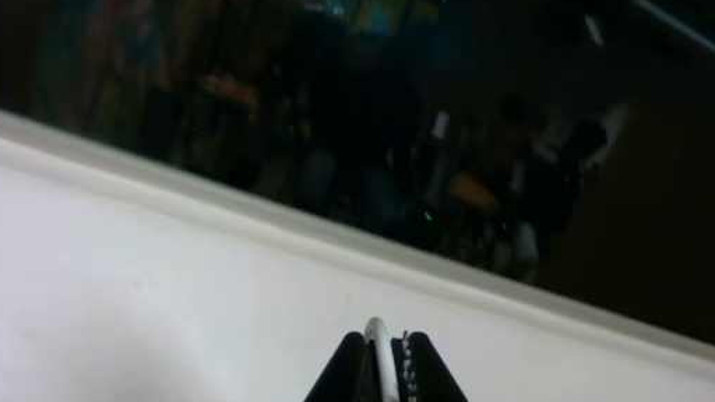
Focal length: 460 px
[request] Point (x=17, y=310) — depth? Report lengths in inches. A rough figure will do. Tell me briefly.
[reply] 17 inches.
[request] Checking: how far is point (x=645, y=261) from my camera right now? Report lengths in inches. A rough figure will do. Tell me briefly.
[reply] Roughly 26 inches from the viewpoint.
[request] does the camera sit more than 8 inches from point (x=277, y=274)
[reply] Yep.
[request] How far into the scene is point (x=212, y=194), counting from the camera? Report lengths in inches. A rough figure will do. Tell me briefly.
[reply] Roughly 18 inches from the viewpoint.
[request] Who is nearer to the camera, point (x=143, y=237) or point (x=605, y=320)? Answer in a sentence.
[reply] Pretty sure it's point (x=143, y=237).
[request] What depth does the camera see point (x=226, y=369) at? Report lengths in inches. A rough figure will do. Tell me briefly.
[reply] Close to 19 inches.
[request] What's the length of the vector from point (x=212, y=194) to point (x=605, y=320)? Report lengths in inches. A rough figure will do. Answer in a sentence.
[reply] I get 20 inches.
